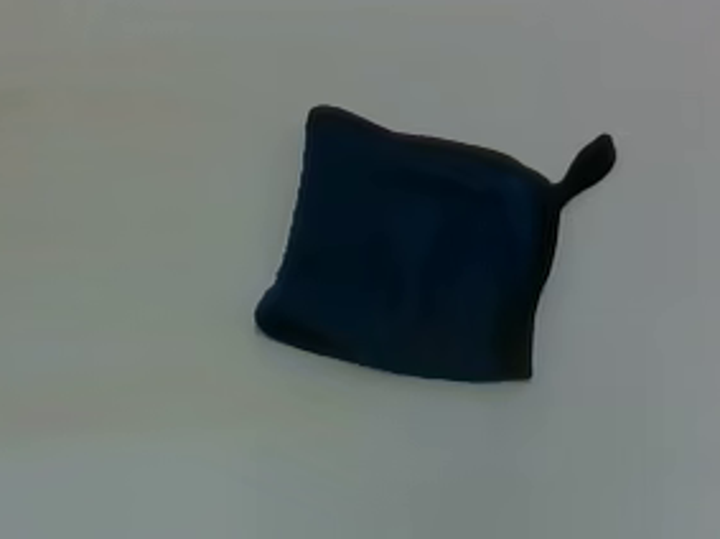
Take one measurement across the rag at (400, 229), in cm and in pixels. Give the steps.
Real span: about 10.6 cm
Edge pixels: (295, 203), (551, 267)
Span in the image = sqrt((551 - 295)^2 + (267 - 203)^2) = 264 px
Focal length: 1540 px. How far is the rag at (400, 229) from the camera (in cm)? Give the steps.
Depth = focal length * real span / span in the image = 1540 * 10.6 / 264 = 61.8 cm
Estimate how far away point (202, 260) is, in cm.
62.1
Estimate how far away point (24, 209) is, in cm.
63.5
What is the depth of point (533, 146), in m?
0.65
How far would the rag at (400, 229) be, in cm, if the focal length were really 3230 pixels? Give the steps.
Depth = focal length * real span / span in the image = 3230 * 10.6 / 264 = 129.7 cm
